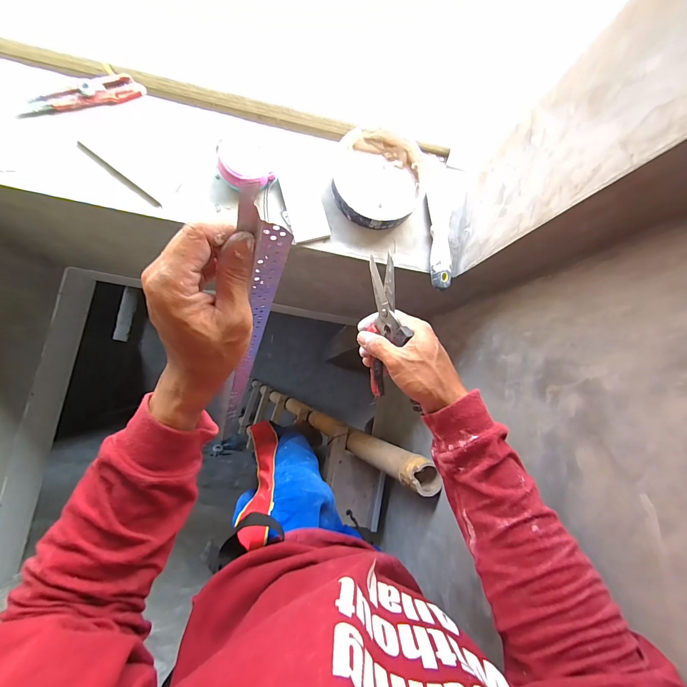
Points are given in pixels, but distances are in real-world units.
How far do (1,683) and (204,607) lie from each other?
174mm

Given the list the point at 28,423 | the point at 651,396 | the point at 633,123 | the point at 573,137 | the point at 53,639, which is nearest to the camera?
the point at 53,639

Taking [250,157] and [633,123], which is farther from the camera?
[250,157]

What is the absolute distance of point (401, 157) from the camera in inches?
22.00

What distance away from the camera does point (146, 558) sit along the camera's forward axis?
0.874 feet

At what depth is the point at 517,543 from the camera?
0.287 m

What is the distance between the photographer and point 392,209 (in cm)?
51.6

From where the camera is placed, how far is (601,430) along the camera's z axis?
0.343m

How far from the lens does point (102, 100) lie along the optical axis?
0.506m

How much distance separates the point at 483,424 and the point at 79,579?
338 mm

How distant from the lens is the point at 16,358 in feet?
2.906

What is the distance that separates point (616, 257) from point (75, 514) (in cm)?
54.6

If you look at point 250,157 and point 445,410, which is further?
point 250,157

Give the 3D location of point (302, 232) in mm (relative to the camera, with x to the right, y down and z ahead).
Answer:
(-64, -172, 526)

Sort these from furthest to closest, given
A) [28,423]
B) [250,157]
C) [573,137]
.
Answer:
1. [28,423]
2. [250,157]
3. [573,137]

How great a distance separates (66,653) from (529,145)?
61.1 centimetres

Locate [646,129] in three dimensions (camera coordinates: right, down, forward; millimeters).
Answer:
(233, -165, 261)

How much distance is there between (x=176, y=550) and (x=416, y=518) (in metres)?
0.959

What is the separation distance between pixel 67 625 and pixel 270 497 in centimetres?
33.4

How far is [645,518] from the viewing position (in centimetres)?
28.9

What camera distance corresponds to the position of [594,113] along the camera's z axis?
1.052 ft

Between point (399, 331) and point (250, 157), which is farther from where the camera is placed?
point (250, 157)

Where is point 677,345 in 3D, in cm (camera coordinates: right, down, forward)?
(28.4, 0.2, 28.9)
